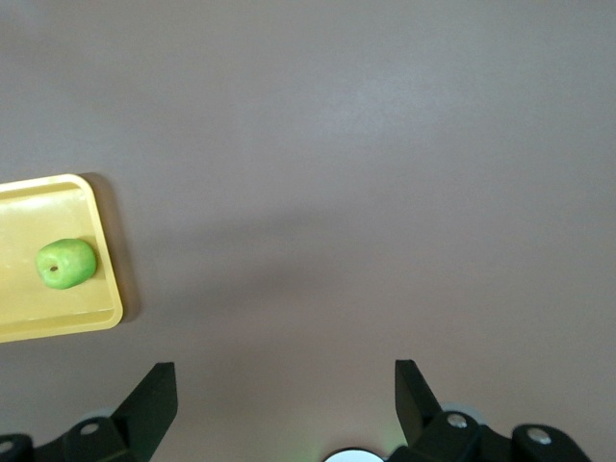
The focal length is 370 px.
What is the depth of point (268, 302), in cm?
63.7
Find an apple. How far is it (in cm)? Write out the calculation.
Pixel: (67, 263)
Opposite edges: (58, 241), (75, 285)
Apparent span = sqrt((75 - 58)^2 + (285 - 241)^2) = 47 px
Physical span ≈ 7.3 cm
Depth = focal length * physical span / apparent span = 370 * 7.3 / 47 = 57.5 cm
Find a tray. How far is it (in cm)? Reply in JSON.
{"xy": [57, 323], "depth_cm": 63.6}
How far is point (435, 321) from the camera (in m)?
0.633
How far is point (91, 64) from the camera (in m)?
0.568
